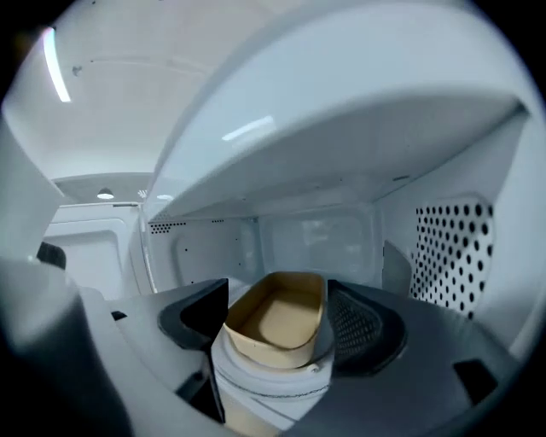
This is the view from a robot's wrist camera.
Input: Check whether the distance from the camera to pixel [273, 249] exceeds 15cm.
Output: yep
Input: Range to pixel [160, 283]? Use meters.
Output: 0.149m
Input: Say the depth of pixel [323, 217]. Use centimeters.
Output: 26.9cm
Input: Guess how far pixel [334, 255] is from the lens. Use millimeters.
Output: 260mm
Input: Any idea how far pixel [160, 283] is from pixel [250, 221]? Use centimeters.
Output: 24.0cm
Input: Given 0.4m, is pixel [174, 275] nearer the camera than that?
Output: yep
